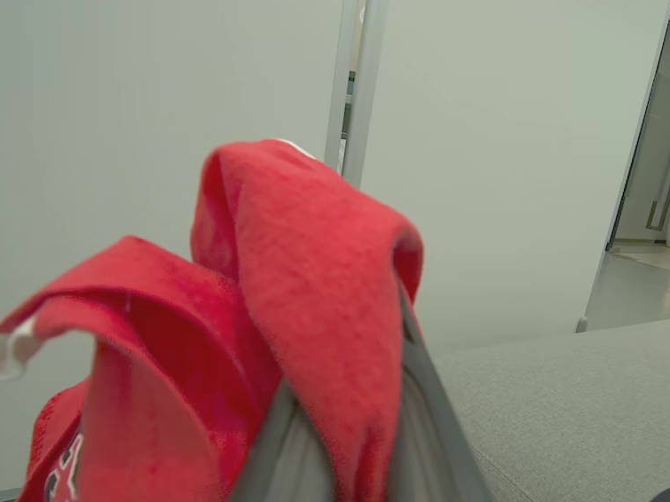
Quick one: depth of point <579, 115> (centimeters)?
116.6

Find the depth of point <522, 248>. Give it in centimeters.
118.8

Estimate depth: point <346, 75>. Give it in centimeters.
82.8

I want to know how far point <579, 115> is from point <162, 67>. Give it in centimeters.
104.3

